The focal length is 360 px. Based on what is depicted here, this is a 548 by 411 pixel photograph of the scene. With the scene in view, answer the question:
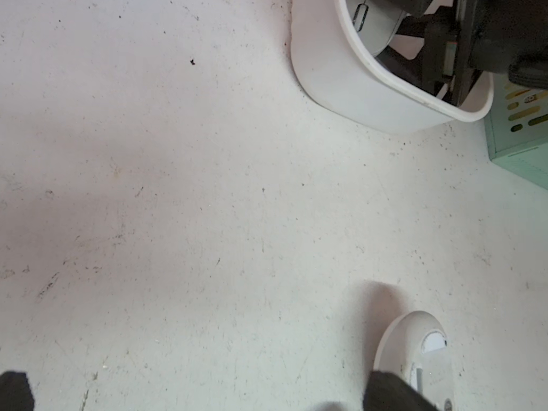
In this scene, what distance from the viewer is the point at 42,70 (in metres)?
0.175

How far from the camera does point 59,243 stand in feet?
0.541

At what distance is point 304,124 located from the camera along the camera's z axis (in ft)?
0.939

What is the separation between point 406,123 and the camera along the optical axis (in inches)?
11.89

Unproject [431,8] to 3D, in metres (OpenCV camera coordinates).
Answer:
(0.121, -0.148, 0.314)

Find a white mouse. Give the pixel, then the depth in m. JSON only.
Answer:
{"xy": [373, 27], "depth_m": 0.308}

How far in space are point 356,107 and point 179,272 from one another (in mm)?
178

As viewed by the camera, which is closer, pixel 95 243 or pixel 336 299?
pixel 95 243

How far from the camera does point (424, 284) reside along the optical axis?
32.7 cm

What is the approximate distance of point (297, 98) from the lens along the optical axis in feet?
0.943

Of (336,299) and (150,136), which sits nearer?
(150,136)

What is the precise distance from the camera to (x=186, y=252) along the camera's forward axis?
8.13 inches

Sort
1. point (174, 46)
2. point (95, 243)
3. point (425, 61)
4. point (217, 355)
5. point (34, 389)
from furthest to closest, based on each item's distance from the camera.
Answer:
1. point (425, 61)
2. point (174, 46)
3. point (217, 355)
4. point (95, 243)
5. point (34, 389)

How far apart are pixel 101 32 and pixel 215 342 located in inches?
7.42

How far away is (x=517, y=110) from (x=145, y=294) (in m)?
0.418

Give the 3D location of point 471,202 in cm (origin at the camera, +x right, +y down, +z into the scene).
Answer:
(18.2, -0.4, 39.4)

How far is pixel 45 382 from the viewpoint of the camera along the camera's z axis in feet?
0.495

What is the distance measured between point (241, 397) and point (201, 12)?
240 millimetres
